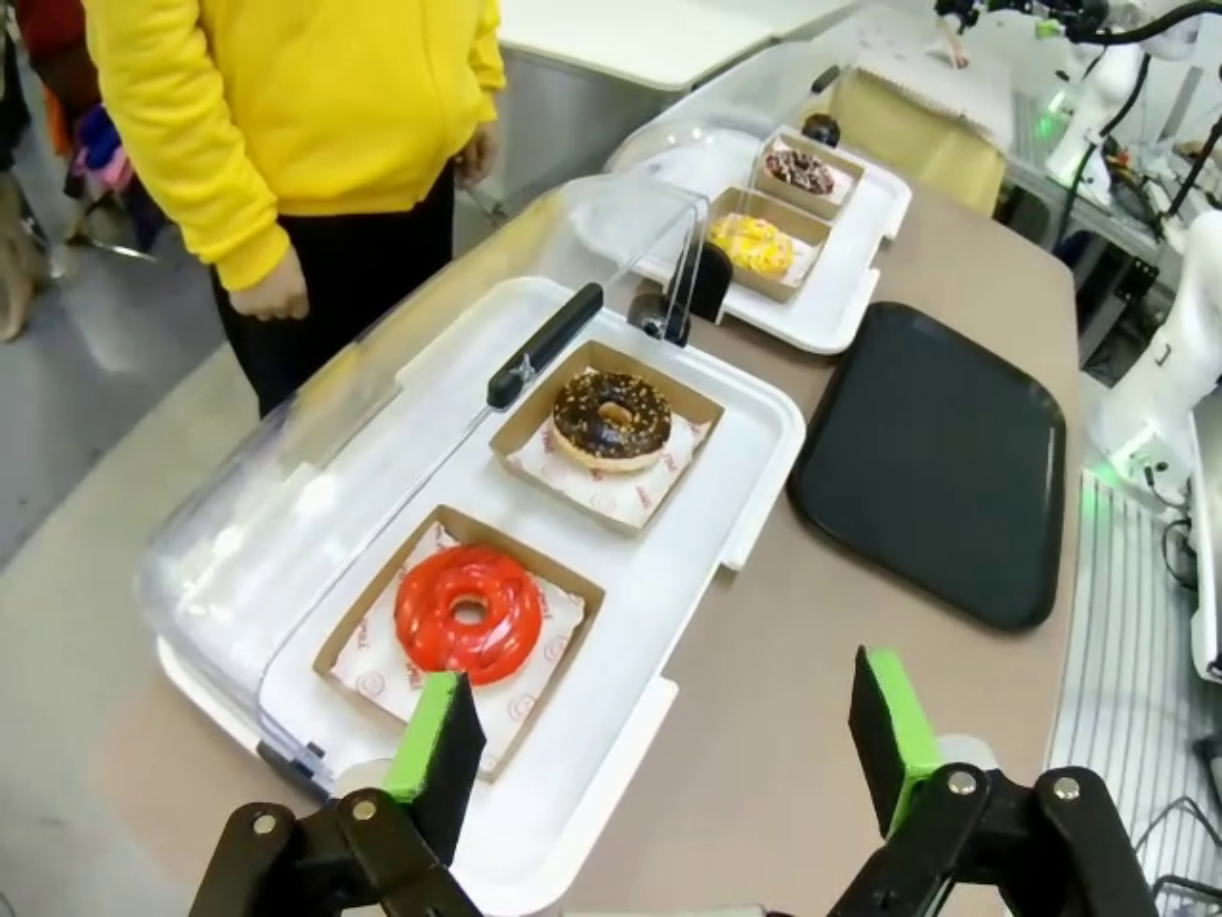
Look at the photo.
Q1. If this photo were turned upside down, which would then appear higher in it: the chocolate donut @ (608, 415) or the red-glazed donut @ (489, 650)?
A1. The red-glazed donut.

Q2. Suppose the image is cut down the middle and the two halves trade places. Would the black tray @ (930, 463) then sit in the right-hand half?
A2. No.

